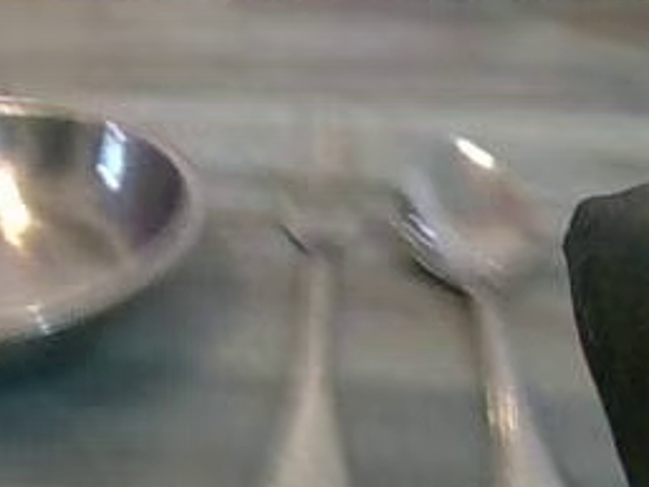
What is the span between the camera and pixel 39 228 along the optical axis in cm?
31.4

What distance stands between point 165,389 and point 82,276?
0.050 meters

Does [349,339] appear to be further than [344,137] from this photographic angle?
No

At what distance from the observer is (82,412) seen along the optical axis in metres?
0.252

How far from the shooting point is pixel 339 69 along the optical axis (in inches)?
19.91

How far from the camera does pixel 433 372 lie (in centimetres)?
27.9

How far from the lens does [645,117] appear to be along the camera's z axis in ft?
1.523

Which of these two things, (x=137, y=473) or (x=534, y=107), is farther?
(x=534, y=107)

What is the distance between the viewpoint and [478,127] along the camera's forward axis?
441 mm

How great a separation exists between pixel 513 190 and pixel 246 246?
0.105 m

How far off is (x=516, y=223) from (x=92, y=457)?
0.555ft

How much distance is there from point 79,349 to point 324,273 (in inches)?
3.23

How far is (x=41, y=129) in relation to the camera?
1.121ft

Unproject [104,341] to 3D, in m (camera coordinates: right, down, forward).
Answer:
(-0.060, 0.027, 0.280)

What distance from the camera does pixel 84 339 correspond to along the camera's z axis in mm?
275

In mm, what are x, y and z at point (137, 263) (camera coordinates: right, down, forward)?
(-48, 5, 263)

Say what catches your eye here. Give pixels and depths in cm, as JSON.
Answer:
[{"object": "fork", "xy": [309, 379], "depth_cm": 27.1}]
